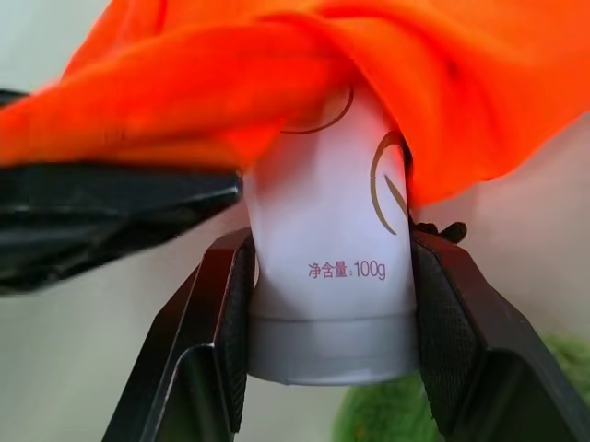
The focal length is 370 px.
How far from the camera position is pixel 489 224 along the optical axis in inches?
4.20

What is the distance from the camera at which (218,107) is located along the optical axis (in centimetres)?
6.2

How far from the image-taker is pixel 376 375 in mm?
71

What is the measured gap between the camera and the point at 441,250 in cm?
7.9

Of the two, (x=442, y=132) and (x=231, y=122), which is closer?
(x=231, y=122)

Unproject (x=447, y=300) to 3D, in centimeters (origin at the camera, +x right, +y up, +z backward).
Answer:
(2.9, -1.5, -6.9)

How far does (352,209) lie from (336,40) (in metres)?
0.03

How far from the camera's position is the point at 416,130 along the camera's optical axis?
0.278 feet

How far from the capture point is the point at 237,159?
0.214ft

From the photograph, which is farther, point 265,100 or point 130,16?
point 130,16

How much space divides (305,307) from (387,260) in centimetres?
2.0

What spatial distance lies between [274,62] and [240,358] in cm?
5.8

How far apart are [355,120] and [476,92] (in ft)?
0.10

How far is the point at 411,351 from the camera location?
0.251 ft

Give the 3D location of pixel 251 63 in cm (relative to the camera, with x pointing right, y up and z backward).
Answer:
(-0.7, 2.7, -6.1)

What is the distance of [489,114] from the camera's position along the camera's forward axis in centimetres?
8.7

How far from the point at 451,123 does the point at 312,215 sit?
0.139ft

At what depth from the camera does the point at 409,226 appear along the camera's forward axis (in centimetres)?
9.3

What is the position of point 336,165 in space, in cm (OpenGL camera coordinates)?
(1.0, 1.2, -8.0)

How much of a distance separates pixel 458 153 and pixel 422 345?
48 millimetres
